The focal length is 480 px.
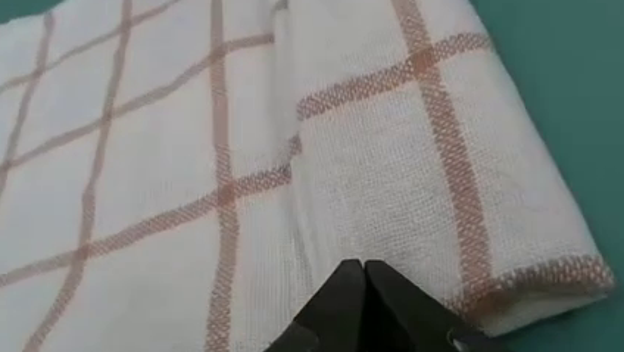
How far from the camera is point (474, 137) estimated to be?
0.387 ft

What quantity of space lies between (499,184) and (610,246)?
30mm

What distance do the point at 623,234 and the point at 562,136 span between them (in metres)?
0.03

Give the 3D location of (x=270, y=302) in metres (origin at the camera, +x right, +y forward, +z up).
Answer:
(-0.011, 0.127, -0.034)

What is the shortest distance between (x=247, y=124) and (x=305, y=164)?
0.04m

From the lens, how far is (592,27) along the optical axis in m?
0.14

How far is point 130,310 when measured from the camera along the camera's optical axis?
0.475ft

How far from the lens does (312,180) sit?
0.13 metres

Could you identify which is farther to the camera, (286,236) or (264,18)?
(264,18)

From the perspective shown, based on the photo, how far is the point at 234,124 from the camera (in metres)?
0.17

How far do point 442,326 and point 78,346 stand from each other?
0.394ft

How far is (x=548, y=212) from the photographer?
104 millimetres

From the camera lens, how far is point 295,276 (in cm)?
12.8

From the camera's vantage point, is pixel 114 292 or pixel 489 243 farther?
pixel 114 292

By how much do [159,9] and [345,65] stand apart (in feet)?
0.41

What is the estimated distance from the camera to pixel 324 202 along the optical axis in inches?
4.89

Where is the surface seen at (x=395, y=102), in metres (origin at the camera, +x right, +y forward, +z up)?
(0.023, 0.132, 0.020)

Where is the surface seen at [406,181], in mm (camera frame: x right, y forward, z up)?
(24, 119, -2)

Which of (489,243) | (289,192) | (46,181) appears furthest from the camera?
(46,181)

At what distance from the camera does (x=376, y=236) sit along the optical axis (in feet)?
0.38

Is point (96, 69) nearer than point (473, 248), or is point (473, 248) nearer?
point (473, 248)

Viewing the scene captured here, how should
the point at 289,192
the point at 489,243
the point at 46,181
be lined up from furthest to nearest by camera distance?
the point at 46,181
the point at 289,192
the point at 489,243

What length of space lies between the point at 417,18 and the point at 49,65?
192 millimetres
